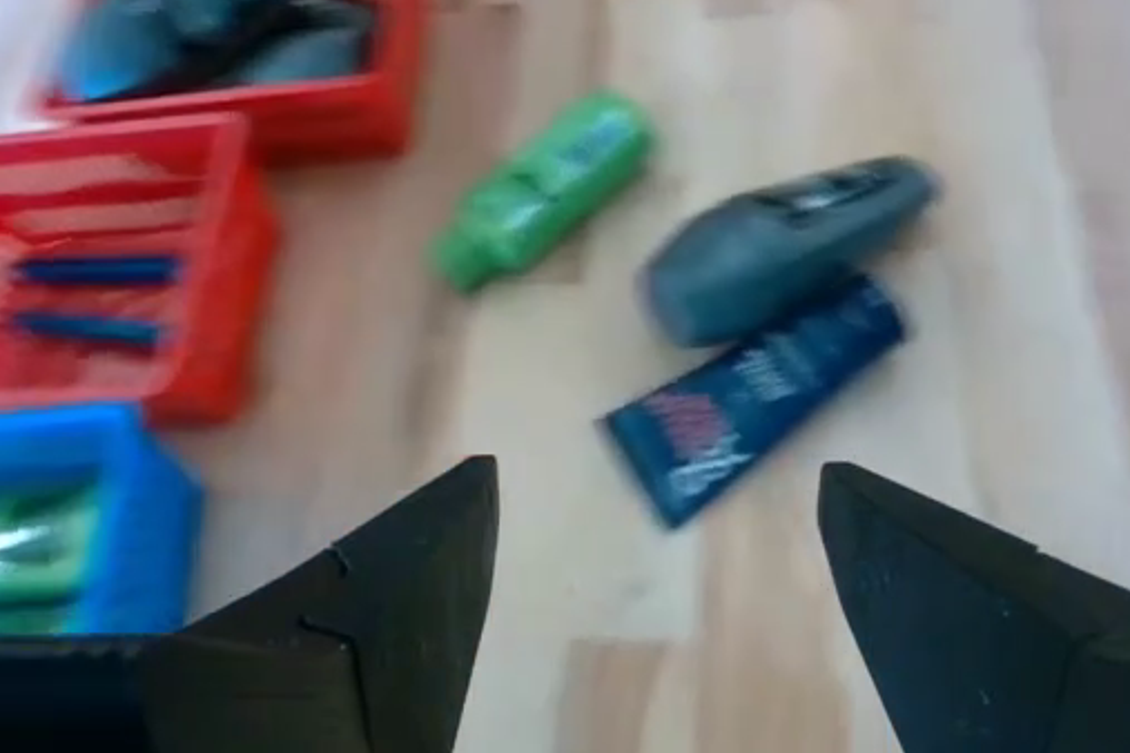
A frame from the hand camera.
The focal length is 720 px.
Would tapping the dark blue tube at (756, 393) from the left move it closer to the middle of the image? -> no
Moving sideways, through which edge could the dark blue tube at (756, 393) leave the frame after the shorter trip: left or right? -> right
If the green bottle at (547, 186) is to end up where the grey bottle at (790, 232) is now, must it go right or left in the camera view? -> right
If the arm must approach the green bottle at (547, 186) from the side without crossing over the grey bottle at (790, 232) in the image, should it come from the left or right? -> left
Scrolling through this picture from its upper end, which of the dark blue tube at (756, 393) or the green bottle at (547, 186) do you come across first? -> the green bottle
